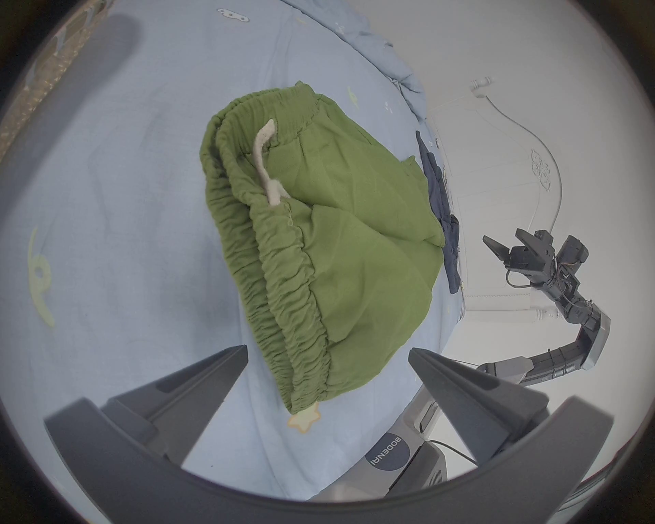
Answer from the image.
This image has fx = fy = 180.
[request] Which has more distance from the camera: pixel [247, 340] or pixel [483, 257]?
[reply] pixel [483, 257]
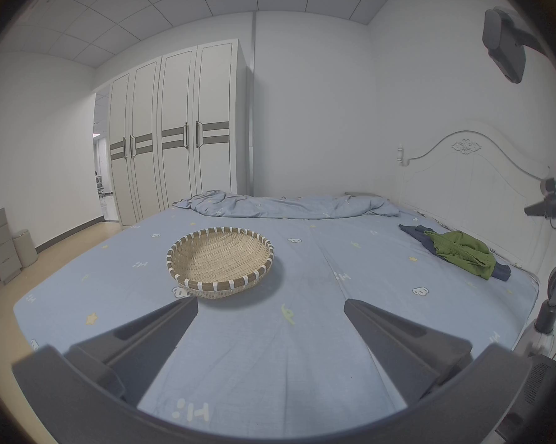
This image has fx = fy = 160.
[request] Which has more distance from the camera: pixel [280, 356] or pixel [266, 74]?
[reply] pixel [266, 74]
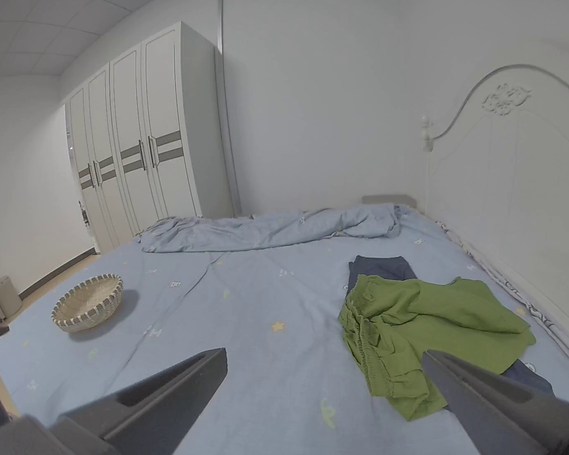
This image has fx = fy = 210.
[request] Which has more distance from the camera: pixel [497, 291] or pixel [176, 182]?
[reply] pixel [176, 182]
